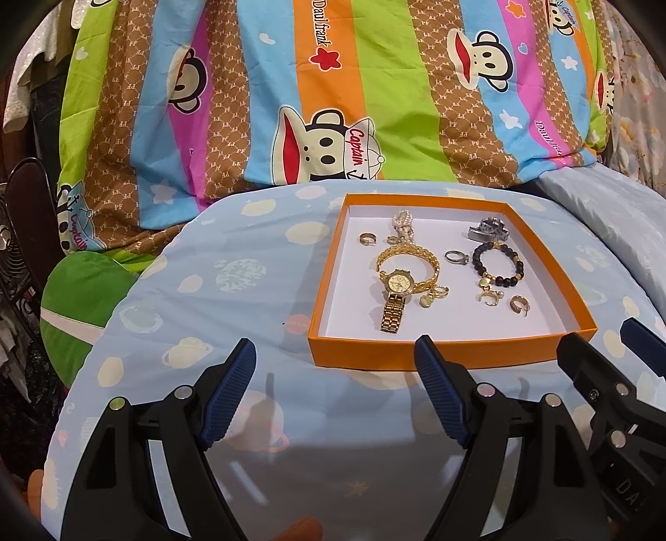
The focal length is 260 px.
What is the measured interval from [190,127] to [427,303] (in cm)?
61.5

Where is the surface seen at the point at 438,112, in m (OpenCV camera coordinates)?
(0.211, -0.316, 0.413)

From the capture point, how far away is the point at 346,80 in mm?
416

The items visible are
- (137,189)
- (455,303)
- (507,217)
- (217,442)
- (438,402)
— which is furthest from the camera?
(137,189)

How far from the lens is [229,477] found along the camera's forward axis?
98 mm

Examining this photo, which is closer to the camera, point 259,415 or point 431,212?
point 259,415

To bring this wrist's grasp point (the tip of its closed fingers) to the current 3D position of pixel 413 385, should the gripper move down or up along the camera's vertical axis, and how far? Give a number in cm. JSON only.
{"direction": "down", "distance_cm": 3.4}

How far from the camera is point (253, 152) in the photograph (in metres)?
0.460

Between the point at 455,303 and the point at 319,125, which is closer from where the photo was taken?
the point at 455,303

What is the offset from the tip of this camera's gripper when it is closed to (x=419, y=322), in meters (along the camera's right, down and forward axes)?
(0.063, 0.003, 0.045)

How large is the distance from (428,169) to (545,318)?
0.372 meters

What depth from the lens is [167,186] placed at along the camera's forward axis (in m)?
0.461

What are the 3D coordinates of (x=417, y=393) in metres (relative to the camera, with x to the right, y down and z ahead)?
(0.050, 0.073, 0.134)

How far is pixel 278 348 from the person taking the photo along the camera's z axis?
0.556 ft

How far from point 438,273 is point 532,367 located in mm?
112

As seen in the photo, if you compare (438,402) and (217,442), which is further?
(217,442)

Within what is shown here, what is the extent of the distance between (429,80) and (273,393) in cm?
60.0

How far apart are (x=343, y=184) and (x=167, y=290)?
11.76 inches

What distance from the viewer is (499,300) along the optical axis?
0.181m

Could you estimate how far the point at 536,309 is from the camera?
166mm

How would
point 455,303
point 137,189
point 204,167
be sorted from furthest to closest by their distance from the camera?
point 204,167 → point 137,189 → point 455,303

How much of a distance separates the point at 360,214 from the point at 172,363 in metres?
0.251

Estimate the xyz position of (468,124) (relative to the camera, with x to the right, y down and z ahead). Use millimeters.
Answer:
(281, -301, 414)

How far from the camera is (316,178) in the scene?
1.473 ft

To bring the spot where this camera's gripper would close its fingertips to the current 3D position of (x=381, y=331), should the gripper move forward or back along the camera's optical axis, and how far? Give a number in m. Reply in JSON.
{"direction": "forward", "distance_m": 0.043}

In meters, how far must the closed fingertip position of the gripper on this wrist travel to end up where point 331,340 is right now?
0.004

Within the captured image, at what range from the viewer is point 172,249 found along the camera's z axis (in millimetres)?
291
